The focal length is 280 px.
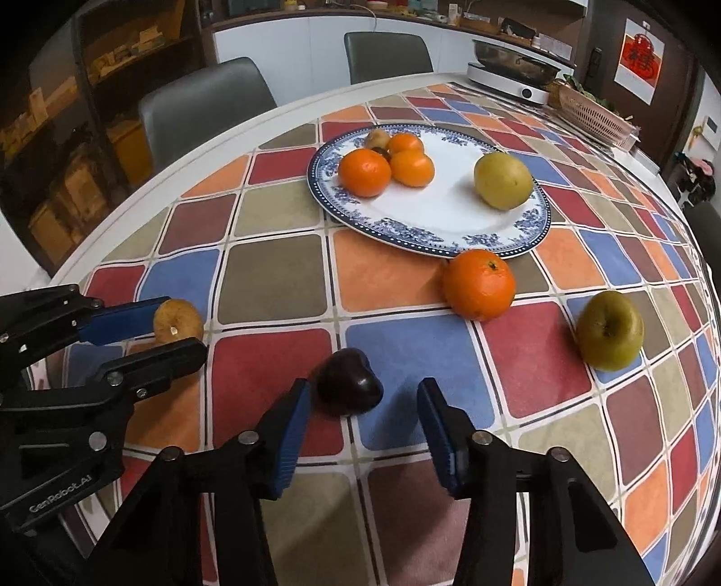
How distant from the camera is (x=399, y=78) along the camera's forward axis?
50.0cm

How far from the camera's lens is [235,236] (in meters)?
0.188

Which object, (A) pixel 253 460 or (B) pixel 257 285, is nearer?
(A) pixel 253 460

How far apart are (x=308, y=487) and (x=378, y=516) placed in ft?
0.112

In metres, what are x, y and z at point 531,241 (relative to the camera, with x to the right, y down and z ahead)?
(0.120, -0.050, 0.170)

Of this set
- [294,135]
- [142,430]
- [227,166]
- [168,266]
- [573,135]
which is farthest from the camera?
[573,135]

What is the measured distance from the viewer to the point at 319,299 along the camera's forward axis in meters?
0.158

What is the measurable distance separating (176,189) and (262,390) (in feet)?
0.846

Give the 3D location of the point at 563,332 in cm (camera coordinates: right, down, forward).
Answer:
(12.8, 1.4, 14.6)

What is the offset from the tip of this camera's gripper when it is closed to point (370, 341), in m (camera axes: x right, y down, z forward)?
(0.002, -0.021, 0.016)

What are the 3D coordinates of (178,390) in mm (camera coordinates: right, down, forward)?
(-105, 45, 127)

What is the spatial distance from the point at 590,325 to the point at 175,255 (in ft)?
0.955

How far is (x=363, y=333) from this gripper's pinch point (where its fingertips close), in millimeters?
30

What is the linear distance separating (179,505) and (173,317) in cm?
8.6

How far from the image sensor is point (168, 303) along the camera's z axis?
0.357ft

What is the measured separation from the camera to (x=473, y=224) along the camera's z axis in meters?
0.189

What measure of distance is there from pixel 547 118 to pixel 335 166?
1.977 ft

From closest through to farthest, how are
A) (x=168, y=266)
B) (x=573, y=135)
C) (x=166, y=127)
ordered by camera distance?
(x=168, y=266)
(x=573, y=135)
(x=166, y=127)

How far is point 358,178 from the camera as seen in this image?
0.600 ft

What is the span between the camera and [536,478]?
0.199 feet

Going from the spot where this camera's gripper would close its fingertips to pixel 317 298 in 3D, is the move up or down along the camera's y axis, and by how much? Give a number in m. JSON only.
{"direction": "up", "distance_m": 0.044}

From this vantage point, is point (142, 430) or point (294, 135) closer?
point (142, 430)

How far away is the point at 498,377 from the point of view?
5.23 inches

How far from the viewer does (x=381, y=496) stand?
10.4cm

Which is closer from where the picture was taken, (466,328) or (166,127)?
(466,328)

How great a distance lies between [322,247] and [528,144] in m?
0.361

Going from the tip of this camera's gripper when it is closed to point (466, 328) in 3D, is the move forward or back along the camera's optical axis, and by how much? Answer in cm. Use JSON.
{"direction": "forward", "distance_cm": 1.9}
